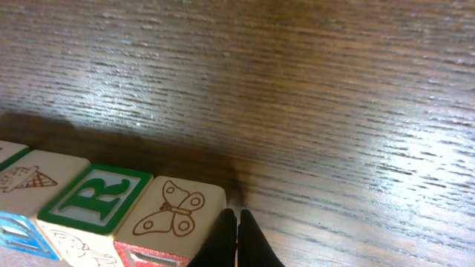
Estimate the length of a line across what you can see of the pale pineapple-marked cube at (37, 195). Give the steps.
Real span ≈ 4.0 cm
Opposite edges: (22, 251), (49, 152)
Apparent span = √((49 - 22)² + (251 - 152)²) = 103 px
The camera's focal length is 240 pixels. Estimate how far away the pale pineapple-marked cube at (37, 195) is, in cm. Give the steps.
Distance from the camera = focal length · real span / apparent span = 240 · 4.0 / 103 = 9.3 cm
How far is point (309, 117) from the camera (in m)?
0.070
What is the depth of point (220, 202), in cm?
8.9
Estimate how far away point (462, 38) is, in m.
0.052
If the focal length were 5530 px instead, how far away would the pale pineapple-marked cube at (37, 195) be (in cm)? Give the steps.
Distance from the camera = focal length · real span / apparent span = 5530 · 4.0 / 103 = 214.8 cm
